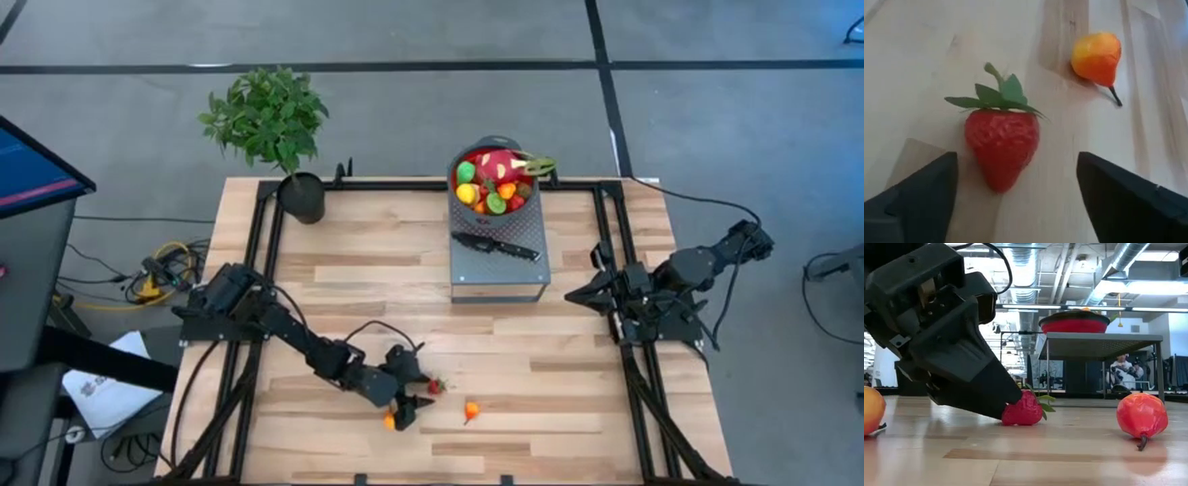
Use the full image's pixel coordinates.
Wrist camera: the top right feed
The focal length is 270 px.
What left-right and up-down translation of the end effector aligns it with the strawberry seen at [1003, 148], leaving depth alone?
left by 8 millimeters, up by 10 millimeters

